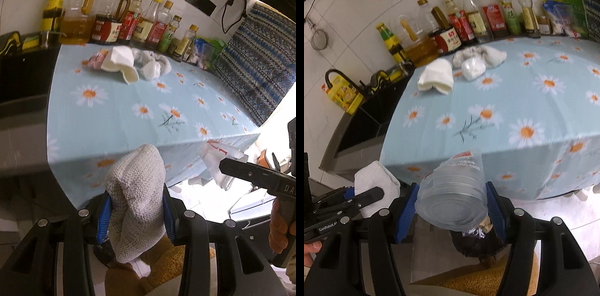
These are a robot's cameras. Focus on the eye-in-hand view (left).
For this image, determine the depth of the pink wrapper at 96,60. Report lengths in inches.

9.6 in

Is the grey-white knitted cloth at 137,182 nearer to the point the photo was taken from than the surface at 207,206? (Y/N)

Y

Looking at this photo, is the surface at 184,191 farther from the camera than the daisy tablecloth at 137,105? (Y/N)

Y

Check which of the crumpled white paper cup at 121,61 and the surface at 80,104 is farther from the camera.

the crumpled white paper cup at 121,61

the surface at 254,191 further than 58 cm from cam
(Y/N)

Y

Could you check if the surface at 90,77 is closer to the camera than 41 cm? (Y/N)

Y

